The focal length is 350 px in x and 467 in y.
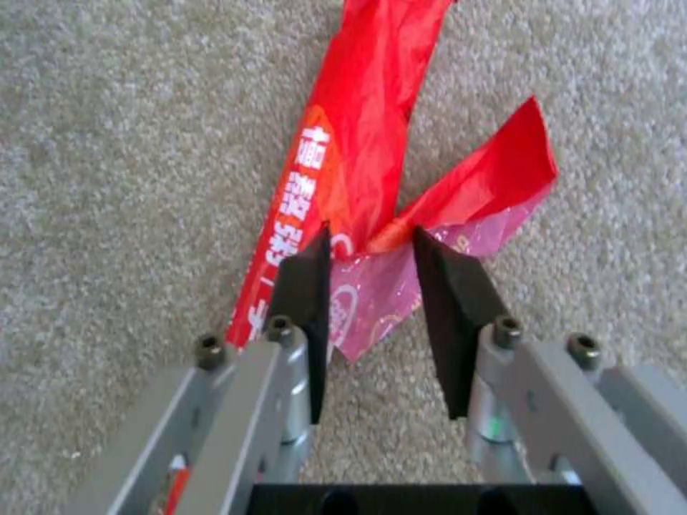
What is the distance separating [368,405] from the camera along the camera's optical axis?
0.482 feet

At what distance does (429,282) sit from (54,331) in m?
0.162

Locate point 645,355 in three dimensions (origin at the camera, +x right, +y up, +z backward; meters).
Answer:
(0.131, -0.032, -0.148)

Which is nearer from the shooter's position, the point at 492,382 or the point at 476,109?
the point at 492,382

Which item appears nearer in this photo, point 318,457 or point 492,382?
point 492,382

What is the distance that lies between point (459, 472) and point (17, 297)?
201 mm

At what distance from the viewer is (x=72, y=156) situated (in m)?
0.164

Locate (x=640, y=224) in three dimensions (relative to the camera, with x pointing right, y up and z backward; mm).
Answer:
(136, 12, -157)

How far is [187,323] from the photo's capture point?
0.151m

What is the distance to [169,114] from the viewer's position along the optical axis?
0.550ft

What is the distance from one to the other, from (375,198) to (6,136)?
18.0 cm

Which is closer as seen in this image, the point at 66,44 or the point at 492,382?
the point at 492,382

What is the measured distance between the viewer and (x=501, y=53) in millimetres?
172

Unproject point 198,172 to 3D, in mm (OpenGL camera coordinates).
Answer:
(-69, 30, -163)

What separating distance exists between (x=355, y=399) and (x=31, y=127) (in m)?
0.184

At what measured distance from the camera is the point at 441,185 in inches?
5.40

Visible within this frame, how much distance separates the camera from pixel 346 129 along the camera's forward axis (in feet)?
0.456

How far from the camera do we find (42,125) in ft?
0.546

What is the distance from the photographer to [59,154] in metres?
0.164

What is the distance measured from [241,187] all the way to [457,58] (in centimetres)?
11.6

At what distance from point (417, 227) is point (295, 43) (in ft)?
0.331
